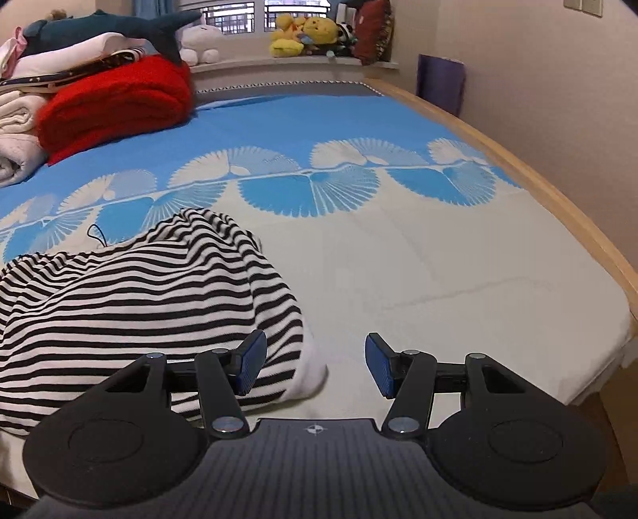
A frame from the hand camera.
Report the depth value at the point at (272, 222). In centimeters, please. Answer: The camera depth at the point at (272, 222) is 47.9 cm.
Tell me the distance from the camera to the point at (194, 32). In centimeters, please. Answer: The depth of the point at (194, 32) is 101.0 cm.
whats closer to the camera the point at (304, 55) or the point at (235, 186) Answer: Of the point at (304, 55) and the point at (235, 186), nearest the camera position is the point at (235, 186).
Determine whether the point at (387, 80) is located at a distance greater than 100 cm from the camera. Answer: Yes.
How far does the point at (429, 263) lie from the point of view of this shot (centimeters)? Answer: The camera sees the point at (429, 263) at a depth of 43.2 cm.
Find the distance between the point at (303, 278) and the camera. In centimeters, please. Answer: The point at (303, 278) lies at roughly 40.2 cm from the camera.
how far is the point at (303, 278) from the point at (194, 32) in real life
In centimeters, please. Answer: The segment joining the point at (194, 32) and the point at (303, 278) has a length of 140.6 cm.
